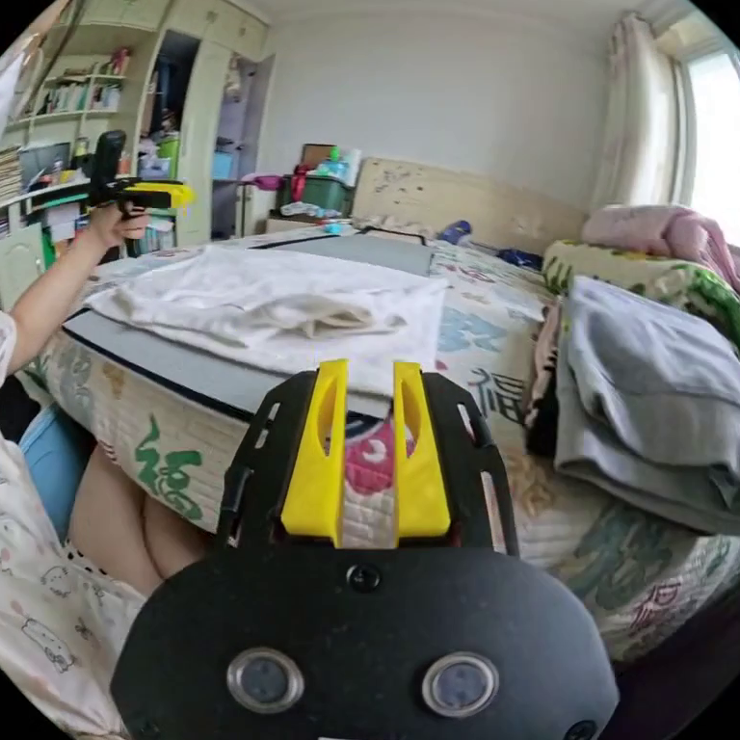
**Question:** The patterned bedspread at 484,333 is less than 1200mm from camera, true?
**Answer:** Yes

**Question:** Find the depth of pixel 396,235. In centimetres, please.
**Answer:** It's about 206.3cm away.

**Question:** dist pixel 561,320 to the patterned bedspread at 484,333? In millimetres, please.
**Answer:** roughly 148mm

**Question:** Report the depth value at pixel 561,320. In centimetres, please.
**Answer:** 40.8cm from the camera.

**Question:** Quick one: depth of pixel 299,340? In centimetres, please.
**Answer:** About 32.1cm.

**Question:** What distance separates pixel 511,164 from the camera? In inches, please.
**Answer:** Estimated at 80.0in.

